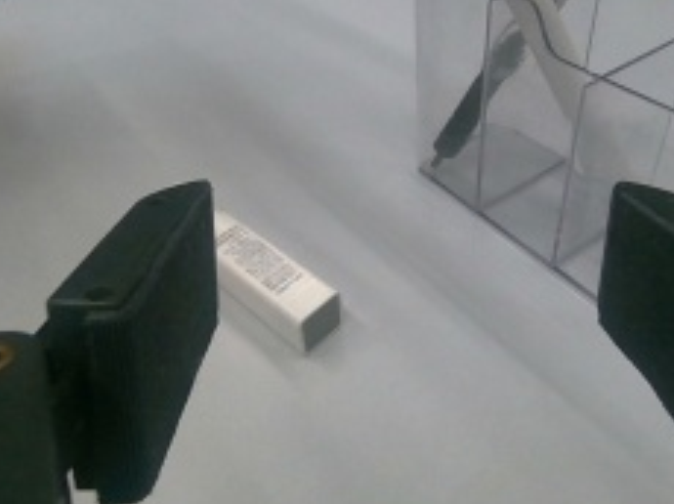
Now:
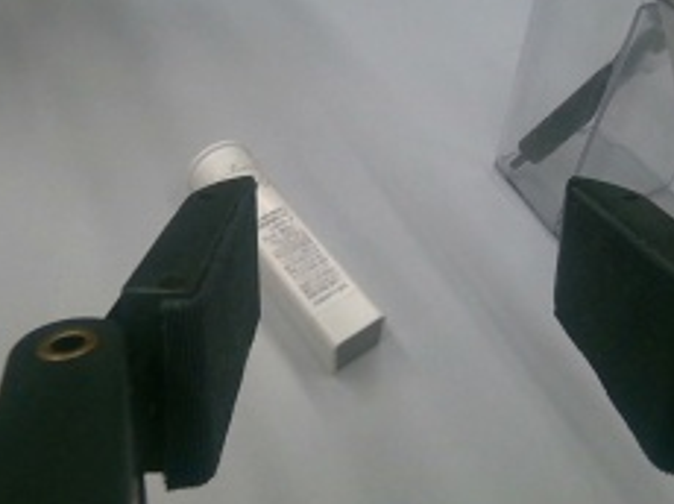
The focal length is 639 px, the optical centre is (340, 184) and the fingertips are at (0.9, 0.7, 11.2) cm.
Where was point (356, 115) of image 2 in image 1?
[291, 151]
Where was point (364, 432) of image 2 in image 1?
[340, 401]
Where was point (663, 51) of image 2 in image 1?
[525, 43]
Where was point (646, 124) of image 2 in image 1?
[531, 110]
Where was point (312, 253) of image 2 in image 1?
[268, 256]
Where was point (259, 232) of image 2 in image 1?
[218, 244]
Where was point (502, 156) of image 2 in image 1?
[423, 161]
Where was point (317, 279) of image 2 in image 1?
[276, 275]
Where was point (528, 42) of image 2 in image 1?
[420, 56]
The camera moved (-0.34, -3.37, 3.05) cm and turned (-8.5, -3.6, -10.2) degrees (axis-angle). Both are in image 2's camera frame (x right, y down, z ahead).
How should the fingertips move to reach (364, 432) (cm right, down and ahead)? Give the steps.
Match in image 1: (340, 401)
Lens distortion: small
With the camera's turn undone = (340, 401) rotated by (8.5, 3.6, 10.2) degrees = (350, 300)
Parallax in y = 300 - 432 = -132 px
Pixels from centre = 300 - 184 = 116 px
Depth = (focal length * move down - pixels from centre * move ahead) / parallax = (639 * (-3.37) - 116 * 3.05) / (-132) = (-2153.43 - 353.8) / (-132) = -2507.23 / (-132) = 19.0 cm
Right of the camera = (x - centre x) * depth / focal length = (364 - 340) * 19.0 / 639 = 0.7 cm
Down from the camera = (y - centre y) * depth / focal length = (432 - 184) * 19.0 / 639 = 7.4 cm
From the fingertips = (right, down, depth) - fingertips = (0.7, 7.4, 19.0) - (0.9, 0.7, 11.2) = (-0.2, 6.7, 7.8) cm
Is that point where the fingertips would close? no
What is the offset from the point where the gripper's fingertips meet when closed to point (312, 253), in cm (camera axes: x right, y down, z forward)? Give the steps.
Match in image 1: (268, 256)
Lens distortion: small
With the camera's turn undone = (268, 256) rotated by (8.5, 3.6, 10.2) degrees = (305, 151)
Parallax in y = 151 - 253 = -102 px
Pixels from centre = 151 - 184 = -33 px
Depth = (focal length * move down - pixels from centre * move ahead) / parallax = (639 * (-3.37) - (-33) * 3.05) / (-102) = (-2153.43 - (-100.65)) / (-102) = -2052.78 / (-102) = 20.1 cm
Right of the camera = (x - centre x) * depth / focal length = (312 - 340) * 20.1 / 639 = -0.9 cm
Down from the camera = (y - centre y) * depth / focal length = (253 - 184) * 20.1 / 639 = 2.2 cm
From the fingertips = (right, down, depth) - fingertips = (-0.9, 2.2, 20.1) - (0.9, 0.7, 11.2) = (-1.8, 1.5, 8.9) cm
Is that point where the fingertips would close? no
